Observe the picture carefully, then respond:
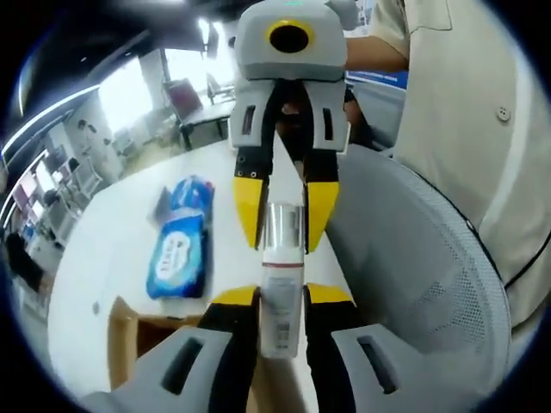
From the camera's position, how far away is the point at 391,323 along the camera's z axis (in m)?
0.193

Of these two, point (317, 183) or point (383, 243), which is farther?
point (383, 243)

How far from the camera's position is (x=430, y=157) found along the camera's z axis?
0.166 meters

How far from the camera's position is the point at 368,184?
26.3 centimetres

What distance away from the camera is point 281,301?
10.5 centimetres

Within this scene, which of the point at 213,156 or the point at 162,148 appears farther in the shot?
the point at 162,148

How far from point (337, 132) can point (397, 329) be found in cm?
27.3

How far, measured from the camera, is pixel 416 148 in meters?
0.193

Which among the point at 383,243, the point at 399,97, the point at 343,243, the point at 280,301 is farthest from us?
the point at 399,97

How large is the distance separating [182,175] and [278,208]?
581 millimetres

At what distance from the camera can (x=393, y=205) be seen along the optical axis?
8.96 inches

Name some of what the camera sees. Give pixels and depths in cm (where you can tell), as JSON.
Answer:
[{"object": "box", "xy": [133, 331]}, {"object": "white bench", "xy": [103, 249]}, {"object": "beige shirt", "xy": [465, 112]}, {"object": "small white tube", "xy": [281, 292], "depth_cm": 10.6}, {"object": "grey mesh chair", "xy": [413, 267]}]

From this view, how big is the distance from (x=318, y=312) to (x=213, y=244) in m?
0.312

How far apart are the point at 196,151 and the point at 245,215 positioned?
0.729m

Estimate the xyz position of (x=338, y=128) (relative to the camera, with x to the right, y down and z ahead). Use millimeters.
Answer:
(39, -54, 116)

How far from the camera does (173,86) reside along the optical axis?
63.7cm

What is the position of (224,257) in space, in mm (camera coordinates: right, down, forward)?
(-109, 98, 317)

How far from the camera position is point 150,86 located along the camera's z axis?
113.72 inches
